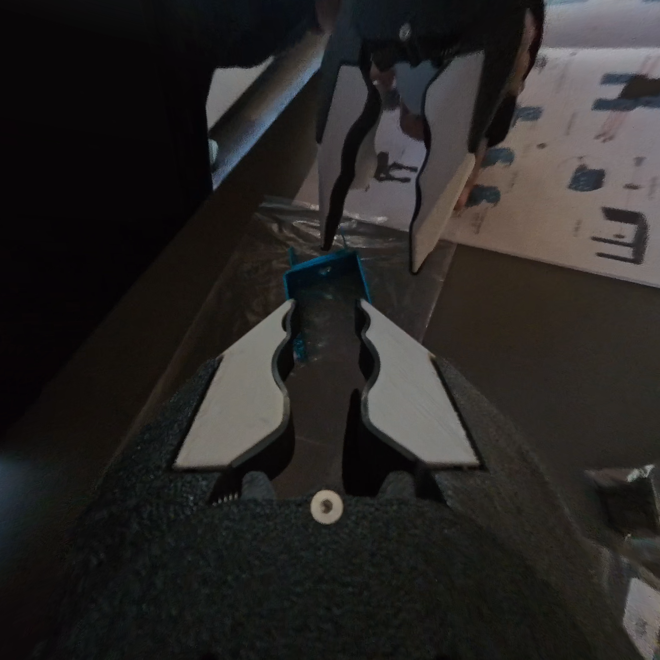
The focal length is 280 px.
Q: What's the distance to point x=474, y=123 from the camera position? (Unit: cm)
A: about 13.2 centimeters
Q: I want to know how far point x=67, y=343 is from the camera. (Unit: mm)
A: about 245 millimeters
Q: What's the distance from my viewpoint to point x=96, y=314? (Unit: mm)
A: about 254 millimeters
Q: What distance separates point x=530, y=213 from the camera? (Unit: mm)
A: about 202 millimeters
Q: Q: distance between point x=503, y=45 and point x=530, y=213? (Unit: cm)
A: about 11.4 centimeters
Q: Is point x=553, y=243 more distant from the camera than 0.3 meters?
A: no
